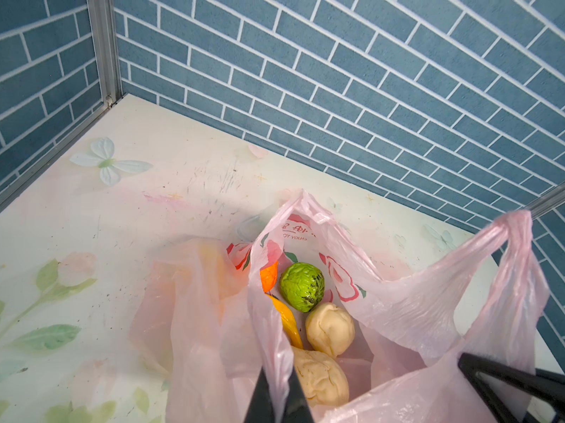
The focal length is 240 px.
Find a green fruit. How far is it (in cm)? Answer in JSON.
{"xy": [302, 279], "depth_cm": 33.5}
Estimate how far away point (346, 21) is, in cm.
45.8
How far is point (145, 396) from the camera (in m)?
0.259
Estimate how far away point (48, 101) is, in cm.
41.4
